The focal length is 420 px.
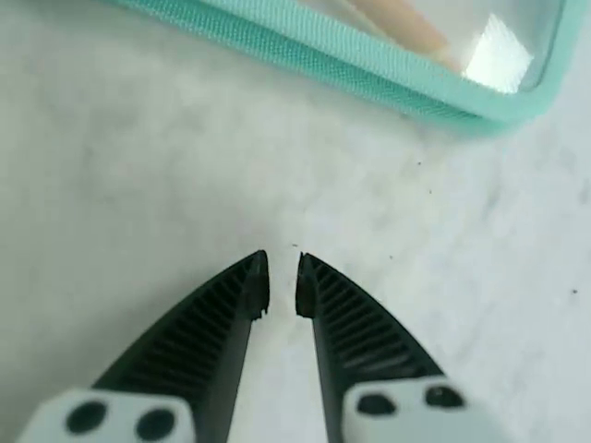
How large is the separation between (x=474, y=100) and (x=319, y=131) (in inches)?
2.90

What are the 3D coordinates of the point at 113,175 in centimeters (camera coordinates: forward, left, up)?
(16.1, 7.4, 1.8)

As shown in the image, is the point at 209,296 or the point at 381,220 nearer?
the point at 209,296

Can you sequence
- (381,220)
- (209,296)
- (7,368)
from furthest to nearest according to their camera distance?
(381,220) → (7,368) → (209,296)

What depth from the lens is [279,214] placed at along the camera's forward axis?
0.580ft

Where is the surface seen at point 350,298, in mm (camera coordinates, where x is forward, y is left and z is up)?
(116, -13, -21)

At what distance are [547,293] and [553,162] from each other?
6.8 cm

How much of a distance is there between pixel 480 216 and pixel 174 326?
0.160 metres

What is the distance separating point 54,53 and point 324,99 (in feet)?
0.353

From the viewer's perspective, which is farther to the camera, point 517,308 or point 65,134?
point 517,308

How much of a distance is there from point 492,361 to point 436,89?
0.132 metres

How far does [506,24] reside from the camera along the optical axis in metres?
0.219

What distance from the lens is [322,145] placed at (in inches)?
7.22

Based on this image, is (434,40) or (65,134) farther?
(434,40)

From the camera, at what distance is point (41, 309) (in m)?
0.153

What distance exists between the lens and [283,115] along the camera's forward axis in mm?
178

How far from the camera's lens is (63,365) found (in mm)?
153

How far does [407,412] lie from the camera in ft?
0.240

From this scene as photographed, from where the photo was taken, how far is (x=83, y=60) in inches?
6.35

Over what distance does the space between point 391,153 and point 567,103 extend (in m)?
0.109

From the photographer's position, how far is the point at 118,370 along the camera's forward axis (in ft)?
0.286

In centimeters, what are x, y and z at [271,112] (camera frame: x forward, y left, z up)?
(17.7, 1.4, 4.7)

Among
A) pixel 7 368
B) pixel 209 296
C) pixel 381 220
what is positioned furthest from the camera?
pixel 381 220
